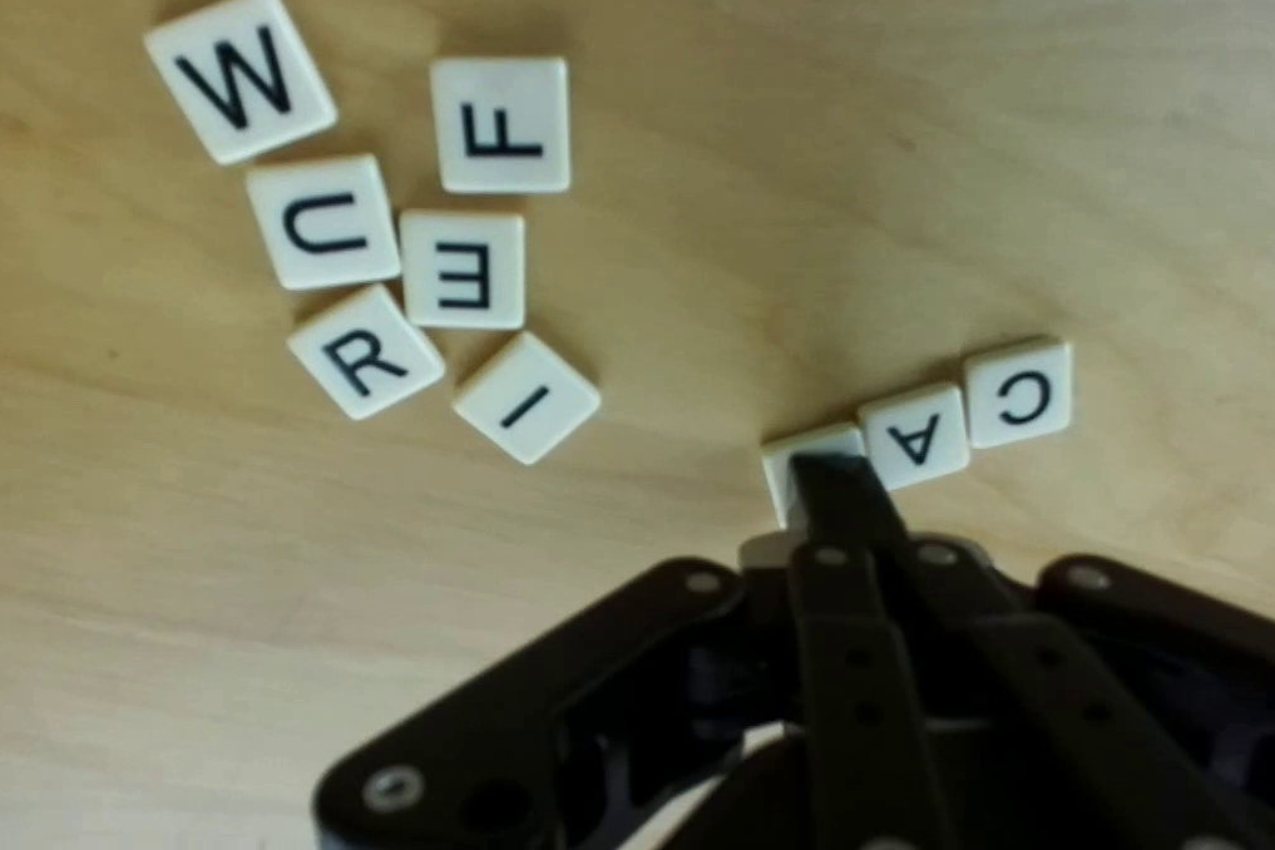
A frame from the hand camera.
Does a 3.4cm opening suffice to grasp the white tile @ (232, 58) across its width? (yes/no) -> yes
